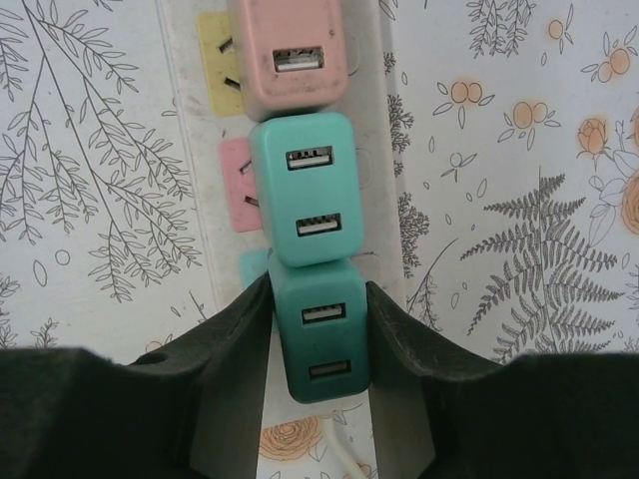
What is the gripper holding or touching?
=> a teal USB plug
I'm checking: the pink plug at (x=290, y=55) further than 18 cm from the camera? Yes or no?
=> No
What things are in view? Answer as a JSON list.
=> ["pink USB plug", "two teal USB plugs", "white power strip", "white cord", "leaf and flower patterned surface", "black gripper fingers"]
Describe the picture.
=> Black gripper fingers close around one of the USB plugs lined up on a white power strip, which lies on a white surface patterned with leaves and orange flowers.
